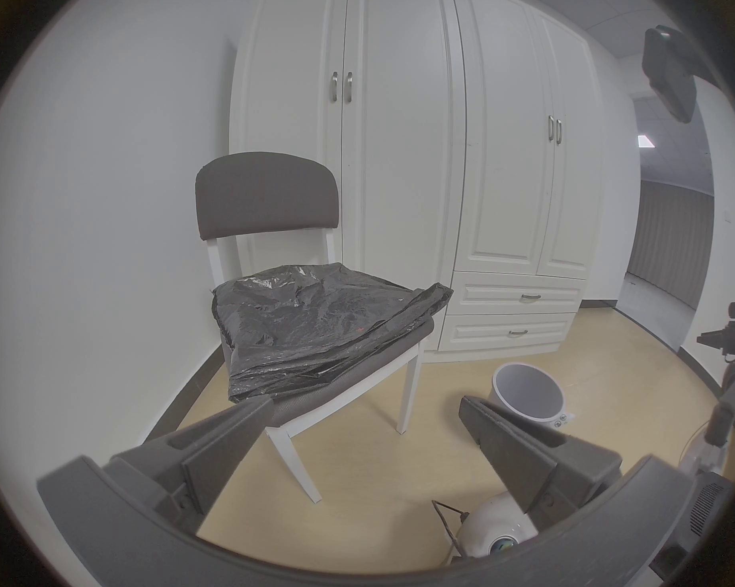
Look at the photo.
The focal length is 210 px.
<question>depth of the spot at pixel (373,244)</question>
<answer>68.8 centimeters</answer>
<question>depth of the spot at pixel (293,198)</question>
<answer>50.2 centimeters</answer>
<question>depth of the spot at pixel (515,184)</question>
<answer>59.0 centimeters</answer>
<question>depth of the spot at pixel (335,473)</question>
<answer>46.0 centimeters</answer>
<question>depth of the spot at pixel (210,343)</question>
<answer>77.6 centimeters</answer>
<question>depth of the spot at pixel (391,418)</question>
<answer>64.4 centimeters</answer>
